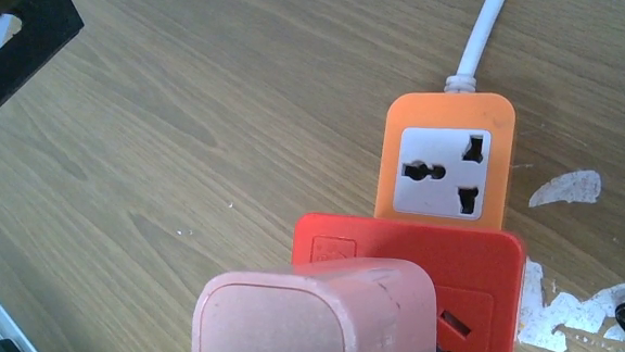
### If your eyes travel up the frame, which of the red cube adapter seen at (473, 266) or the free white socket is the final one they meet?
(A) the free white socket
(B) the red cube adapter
A

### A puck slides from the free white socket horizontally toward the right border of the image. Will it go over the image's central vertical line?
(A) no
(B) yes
A

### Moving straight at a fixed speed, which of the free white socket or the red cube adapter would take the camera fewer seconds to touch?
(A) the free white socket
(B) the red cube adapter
B

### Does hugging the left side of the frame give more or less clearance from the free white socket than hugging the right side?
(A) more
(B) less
A

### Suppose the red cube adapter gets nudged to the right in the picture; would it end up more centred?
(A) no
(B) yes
A

